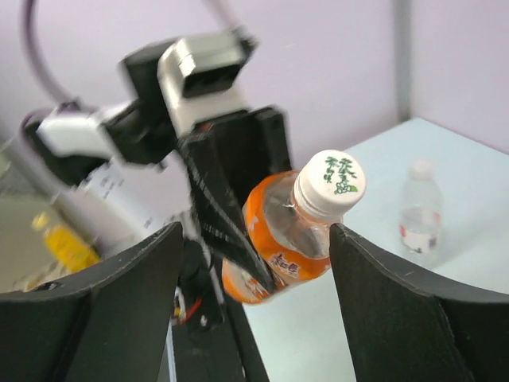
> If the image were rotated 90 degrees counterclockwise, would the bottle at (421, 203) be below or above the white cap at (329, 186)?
above
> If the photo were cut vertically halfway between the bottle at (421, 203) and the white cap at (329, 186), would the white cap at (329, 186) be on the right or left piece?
left
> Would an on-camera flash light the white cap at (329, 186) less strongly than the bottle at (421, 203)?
no
